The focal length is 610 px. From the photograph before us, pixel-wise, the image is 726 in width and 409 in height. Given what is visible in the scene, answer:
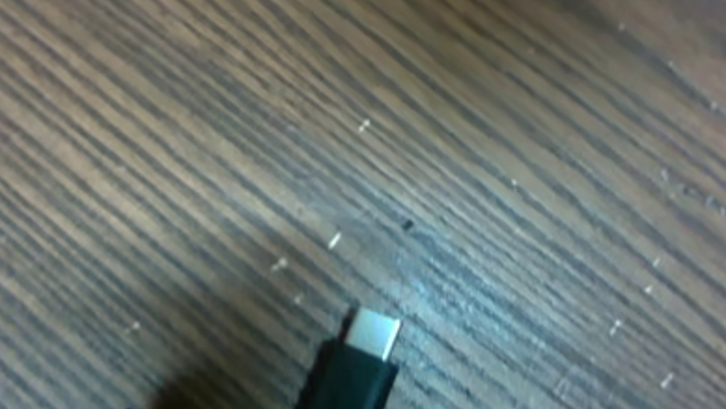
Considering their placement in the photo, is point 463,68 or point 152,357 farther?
point 463,68

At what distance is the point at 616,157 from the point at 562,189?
0.013m

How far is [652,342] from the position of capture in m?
0.115

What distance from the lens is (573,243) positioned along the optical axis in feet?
0.386

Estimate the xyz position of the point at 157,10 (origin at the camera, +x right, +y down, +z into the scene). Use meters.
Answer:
(-0.040, -0.038, 0.117)

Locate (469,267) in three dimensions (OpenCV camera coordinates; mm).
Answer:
(19, 12, 113)

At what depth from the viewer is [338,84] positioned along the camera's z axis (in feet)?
0.388

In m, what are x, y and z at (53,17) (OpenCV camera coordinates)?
(-0.060, -0.036, 0.113)

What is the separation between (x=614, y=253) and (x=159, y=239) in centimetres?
8.5

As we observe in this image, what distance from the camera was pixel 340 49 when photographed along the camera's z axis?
0.120m

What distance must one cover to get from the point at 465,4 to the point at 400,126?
0.100 ft

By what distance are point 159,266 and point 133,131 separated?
0.085 feet

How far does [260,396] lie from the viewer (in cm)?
10.2

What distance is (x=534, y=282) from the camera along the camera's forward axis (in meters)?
0.114

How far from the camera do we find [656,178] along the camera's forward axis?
0.406 ft

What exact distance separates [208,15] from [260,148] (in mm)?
29

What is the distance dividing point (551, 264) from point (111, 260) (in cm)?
8.0

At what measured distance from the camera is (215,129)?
0.112 metres

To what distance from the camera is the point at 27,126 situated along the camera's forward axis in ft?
0.350
